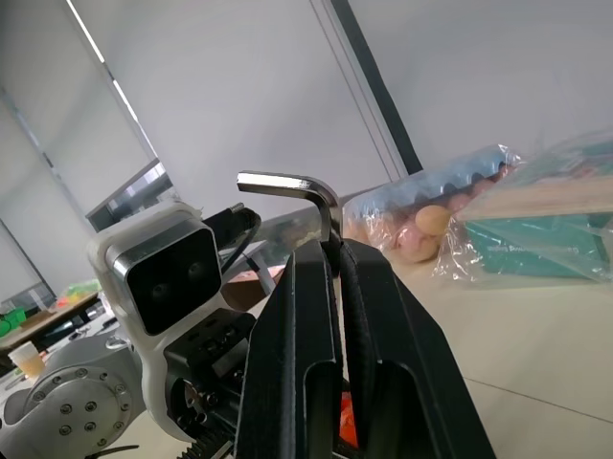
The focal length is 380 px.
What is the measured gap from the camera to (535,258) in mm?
362

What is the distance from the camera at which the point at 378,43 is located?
89.6cm

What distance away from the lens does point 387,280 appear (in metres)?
0.074

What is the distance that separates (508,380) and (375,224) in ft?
0.920

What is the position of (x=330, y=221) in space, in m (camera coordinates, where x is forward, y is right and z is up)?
(0.102, 0.008, 0.002)

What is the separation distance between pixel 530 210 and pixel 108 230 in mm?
366

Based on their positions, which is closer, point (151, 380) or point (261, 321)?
point (261, 321)

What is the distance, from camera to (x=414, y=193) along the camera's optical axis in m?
0.534

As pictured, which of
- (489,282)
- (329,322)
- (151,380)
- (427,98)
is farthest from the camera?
(427,98)

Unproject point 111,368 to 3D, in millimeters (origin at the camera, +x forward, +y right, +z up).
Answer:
(212, -106, -79)

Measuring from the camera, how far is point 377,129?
97.4cm

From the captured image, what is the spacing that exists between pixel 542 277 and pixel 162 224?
0.355 metres

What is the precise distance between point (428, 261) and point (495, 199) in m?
0.134

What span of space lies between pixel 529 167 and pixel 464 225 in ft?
0.427

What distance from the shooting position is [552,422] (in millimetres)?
233

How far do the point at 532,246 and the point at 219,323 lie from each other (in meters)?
0.318

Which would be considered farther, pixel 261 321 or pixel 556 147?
pixel 556 147

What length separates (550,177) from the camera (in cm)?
41.3

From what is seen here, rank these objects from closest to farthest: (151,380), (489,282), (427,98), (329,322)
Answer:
1. (329,322)
2. (151,380)
3. (489,282)
4. (427,98)

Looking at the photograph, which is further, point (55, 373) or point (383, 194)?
point (383, 194)

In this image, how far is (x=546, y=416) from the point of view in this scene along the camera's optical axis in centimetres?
23.8

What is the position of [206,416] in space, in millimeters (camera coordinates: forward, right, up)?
(164, -41, -81)

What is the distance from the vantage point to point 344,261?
86 millimetres
